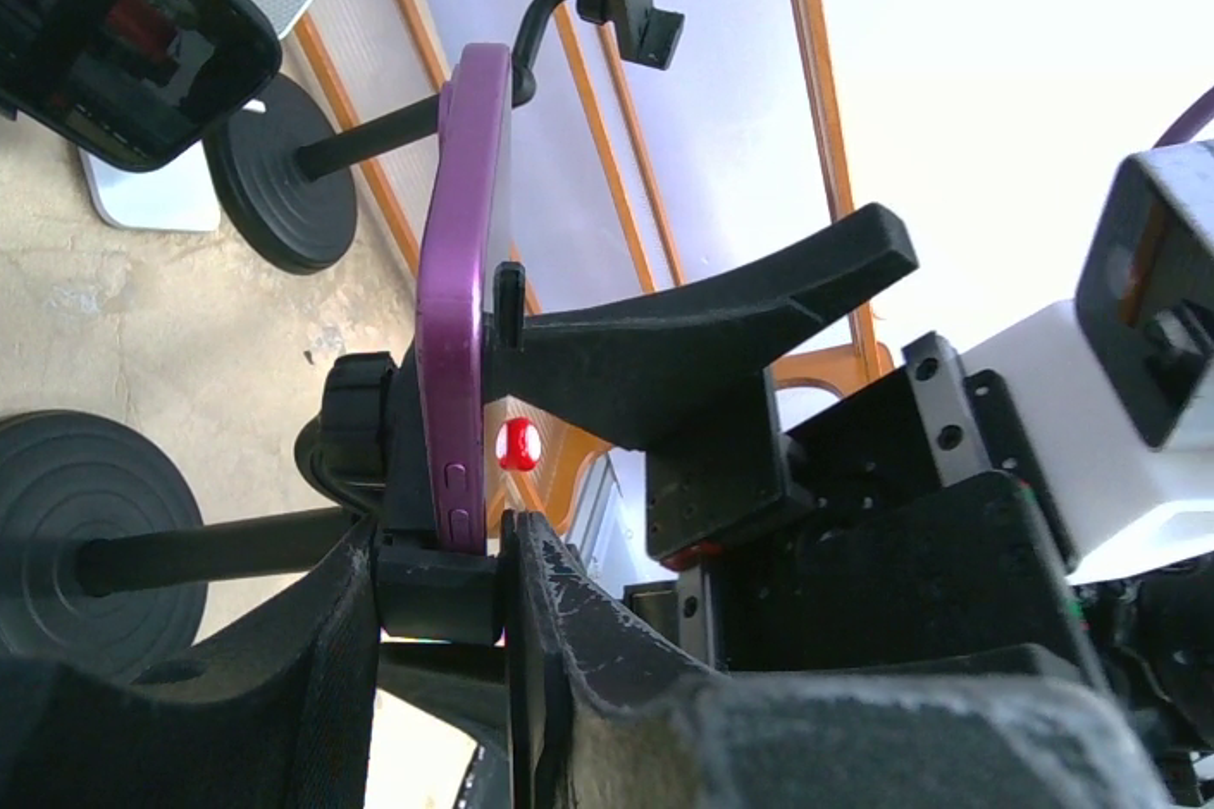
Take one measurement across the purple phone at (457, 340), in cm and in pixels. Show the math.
True size ≈ 8.3 cm
Endpoints: (441, 544), (481, 43)
Size in pixels = √((481 - 441)² + (544 - 43)²) = 503 px
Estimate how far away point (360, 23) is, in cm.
52.1
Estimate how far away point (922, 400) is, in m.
0.165
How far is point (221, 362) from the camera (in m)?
0.344
